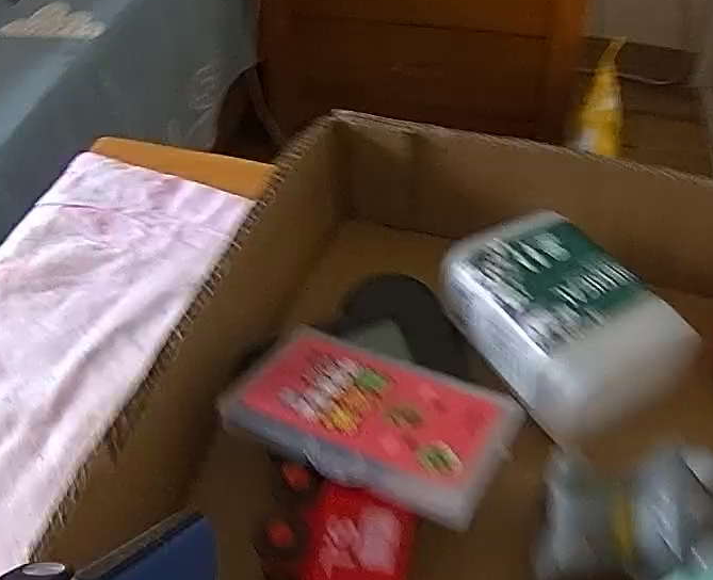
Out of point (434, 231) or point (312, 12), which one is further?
point (312, 12)

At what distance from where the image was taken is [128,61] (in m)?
0.803

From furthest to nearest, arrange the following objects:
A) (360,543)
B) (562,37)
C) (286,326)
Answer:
(562,37), (286,326), (360,543)

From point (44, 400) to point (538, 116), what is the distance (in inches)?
38.20

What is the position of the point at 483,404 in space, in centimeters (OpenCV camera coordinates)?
(4.2, 3.8, 26.0)

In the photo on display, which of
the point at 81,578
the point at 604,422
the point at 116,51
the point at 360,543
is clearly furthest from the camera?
the point at 116,51

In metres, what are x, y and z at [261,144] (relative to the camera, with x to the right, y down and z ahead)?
(-0.153, -0.229, 1.244)

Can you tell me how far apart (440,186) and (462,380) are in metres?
0.095

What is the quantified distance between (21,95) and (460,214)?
0.513 m

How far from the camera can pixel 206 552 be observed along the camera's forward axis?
0.125 metres

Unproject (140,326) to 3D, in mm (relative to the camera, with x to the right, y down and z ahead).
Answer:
(-101, 16, 362)

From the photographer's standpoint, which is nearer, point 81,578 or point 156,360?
point 81,578

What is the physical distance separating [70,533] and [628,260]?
0.254 meters

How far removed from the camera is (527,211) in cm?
34.1

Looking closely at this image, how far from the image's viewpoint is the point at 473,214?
0.352 m

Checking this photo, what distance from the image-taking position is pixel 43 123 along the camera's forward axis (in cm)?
67.8

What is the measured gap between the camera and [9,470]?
31.1 cm

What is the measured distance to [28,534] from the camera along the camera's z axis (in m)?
0.291

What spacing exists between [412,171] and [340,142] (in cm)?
3.4

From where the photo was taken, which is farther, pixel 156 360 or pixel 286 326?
pixel 286 326

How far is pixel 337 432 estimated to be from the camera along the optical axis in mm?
247

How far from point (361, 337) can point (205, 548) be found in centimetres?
18.6

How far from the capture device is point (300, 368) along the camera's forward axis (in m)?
0.272
